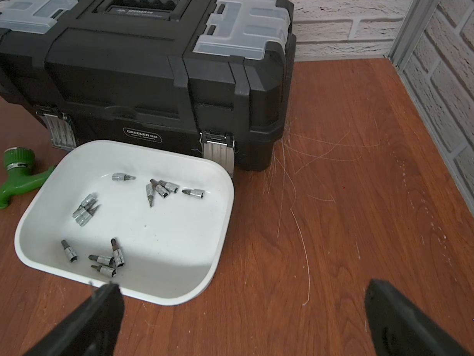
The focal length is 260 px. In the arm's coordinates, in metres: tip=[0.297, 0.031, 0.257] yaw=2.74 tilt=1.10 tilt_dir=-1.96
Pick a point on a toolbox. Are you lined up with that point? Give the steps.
Toolbox: at (128, 83)
Where the gripper would land if lowered vertically: (250, 338)
Gap right in the picture ≈ -0.144 m
Gap up in the picture ≈ 0.228 m
Picture right, in the arm's axes = (cos(yaw), sin(yaw)) = (cos(2.74), sin(2.74)) = (-0.920, 0.391)
Picture up, in the arm's axes = (-sin(yaw), cos(yaw)) = (-0.391, -0.920)
Move = gap right × picture right + gap up × picture up = -0.144 × (-0.920, 0.391) + 0.228 × (-0.391, -0.920) = (0.043, -0.266) m
New position = tip + move = (0.297, 0.031) + (0.043, -0.266) = (0.340, -0.235) m
Length of the move = √(0.043² + (-0.266)²) = 0.269 m
Lined up (within 0.02 m)? 0.269 ≥ 0.02, so no
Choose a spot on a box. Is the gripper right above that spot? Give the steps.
Box: at (177, 235)
Where the gripper would land if lowered vertically: (250, 338)
Gap right in the picture ≈ -0.100 m
Gap up in the picture ≈ 0.108 m
Picture right, in the arm's axes = (cos(yaw), sin(yaw)) = (cos(2.74), sin(2.74)) = (-0.920, 0.391)
Picture up, in the arm's axes = (-sin(yaw), cos(yaw)) = (-0.391, -0.920)
Move = gap right × picture right + gap up × picture up = -0.100 × (-0.920, 0.391) + 0.108 × (-0.391, -0.920) = (0.050, -0.138) m
New position = tip + move = (0.297, 0.031) + (0.050, -0.138) = (0.347, -0.107) m
Length of the move = √(0.050² + (-0.138)²) = 0.147 m
Lined up (within 0.02 m)? 0.147 ≥ 0.02, so no
